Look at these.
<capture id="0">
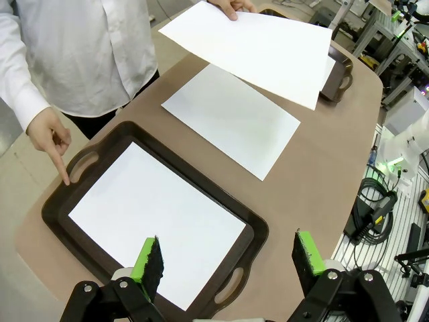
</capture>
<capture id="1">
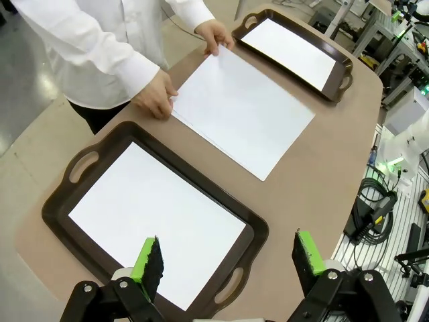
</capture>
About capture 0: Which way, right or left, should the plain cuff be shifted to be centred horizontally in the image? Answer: Right
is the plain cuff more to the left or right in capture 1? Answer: Left
